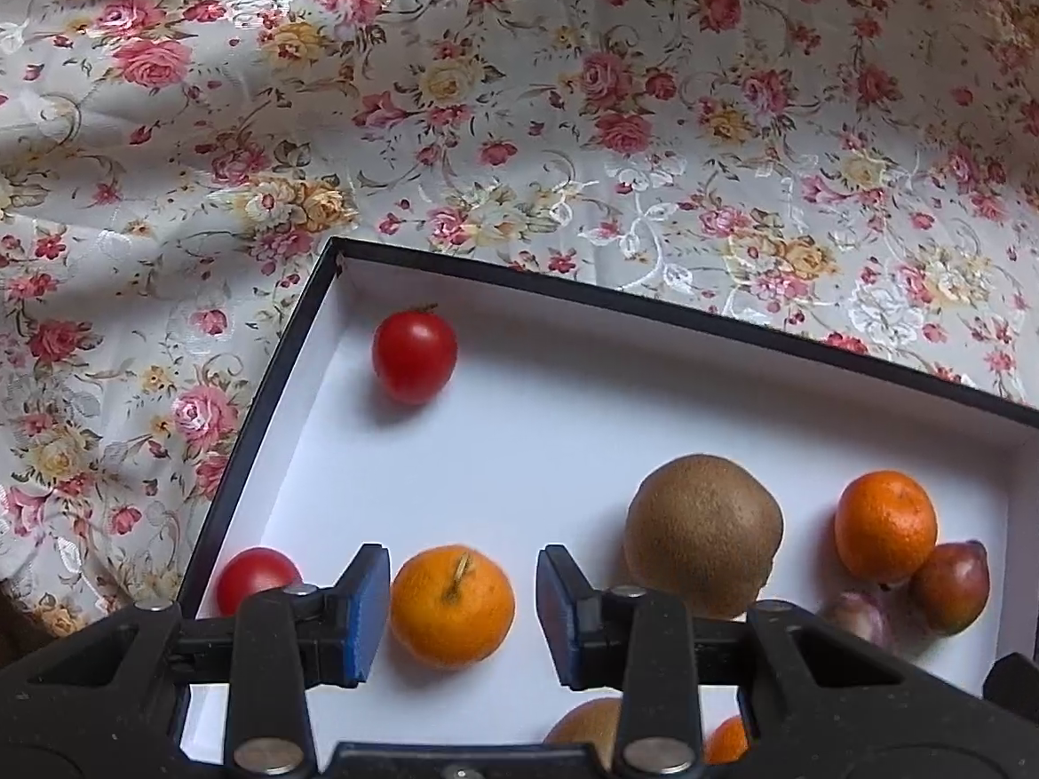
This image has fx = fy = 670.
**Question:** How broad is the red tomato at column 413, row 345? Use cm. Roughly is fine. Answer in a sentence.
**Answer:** The span of the red tomato at column 413, row 345 from edge to edge is 3 centimetres.

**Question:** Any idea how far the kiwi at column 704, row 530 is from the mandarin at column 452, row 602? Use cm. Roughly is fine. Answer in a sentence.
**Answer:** The distance of the kiwi at column 704, row 530 from the mandarin at column 452, row 602 is about 8 centimetres.

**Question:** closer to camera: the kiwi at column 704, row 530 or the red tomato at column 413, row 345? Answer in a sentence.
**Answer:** Between the kiwi at column 704, row 530 and the red tomato at column 413, row 345, the one more in the foreground is the kiwi.

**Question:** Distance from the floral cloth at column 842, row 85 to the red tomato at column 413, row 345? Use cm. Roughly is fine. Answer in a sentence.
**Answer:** The Euclidean distance from the red tomato at column 413, row 345 to the floral cloth at column 842, row 85 measures 28 centimetres.

